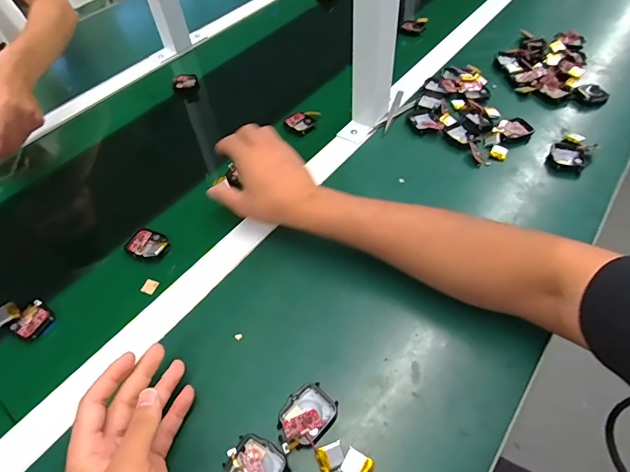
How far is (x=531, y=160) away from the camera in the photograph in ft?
1.690

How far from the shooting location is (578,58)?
0.629 meters

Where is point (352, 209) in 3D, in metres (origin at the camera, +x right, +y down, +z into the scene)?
(0.037, -0.027, 0.396)

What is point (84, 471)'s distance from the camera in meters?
0.266

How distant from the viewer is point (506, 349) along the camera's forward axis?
1.202 feet

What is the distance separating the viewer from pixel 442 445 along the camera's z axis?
0.327m

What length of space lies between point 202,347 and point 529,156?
1.499 feet

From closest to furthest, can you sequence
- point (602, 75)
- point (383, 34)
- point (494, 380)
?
point (494, 380)
point (383, 34)
point (602, 75)

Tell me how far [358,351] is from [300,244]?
134 millimetres

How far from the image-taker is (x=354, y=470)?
30.8 centimetres

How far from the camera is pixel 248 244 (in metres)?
0.460

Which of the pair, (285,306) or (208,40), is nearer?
(285,306)

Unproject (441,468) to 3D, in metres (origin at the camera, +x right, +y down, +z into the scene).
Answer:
(0.098, 0.181, 0.317)

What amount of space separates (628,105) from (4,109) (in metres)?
0.842

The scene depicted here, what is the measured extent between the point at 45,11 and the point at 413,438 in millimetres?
787

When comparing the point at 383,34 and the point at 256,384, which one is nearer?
the point at 256,384

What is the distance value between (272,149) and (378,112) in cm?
20.1

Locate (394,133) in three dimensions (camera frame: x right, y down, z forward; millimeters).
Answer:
(109, -143, 558)

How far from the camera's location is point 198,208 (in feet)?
1.591

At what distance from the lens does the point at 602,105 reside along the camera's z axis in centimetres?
56.7

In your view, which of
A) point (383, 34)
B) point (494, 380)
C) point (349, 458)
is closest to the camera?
point (349, 458)

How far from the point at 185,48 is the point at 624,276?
29.82 inches
